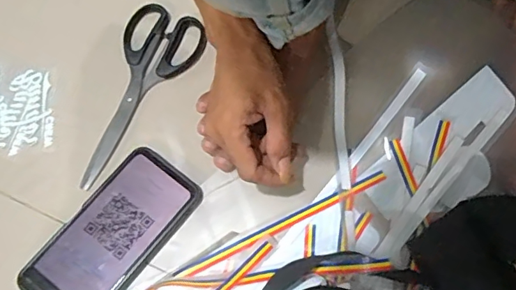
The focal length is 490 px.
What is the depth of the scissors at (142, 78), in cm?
48.1
